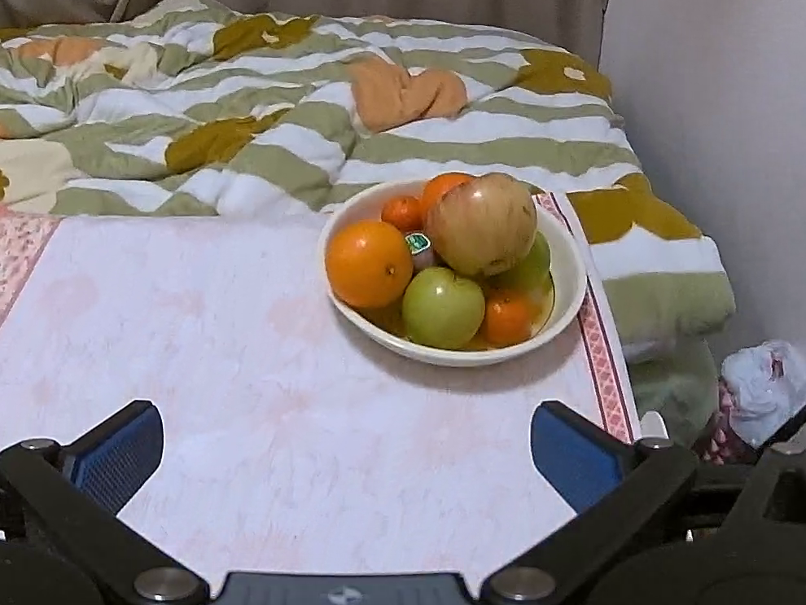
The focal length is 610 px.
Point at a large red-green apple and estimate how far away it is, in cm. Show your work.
Location: (485, 236)
Edges: (435, 250), (534, 203)
Apparent size = sqrt((534 - 435)**2 + (250 - 203)**2) = 110 px
Real size ~ 7.2 cm
Depth = focal length * real size / apparent size = 610 * 7.2 / 110 = 39.9 cm
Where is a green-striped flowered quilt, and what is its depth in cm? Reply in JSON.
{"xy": [204, 122], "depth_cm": 101.3}
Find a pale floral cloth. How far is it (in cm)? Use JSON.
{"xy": [204, 350], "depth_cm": 42.1}
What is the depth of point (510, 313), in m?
0.402
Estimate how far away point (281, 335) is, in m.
0.431
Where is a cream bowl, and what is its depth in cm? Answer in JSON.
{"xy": [567, 297], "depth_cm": 42.6}
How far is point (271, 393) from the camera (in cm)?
39.4
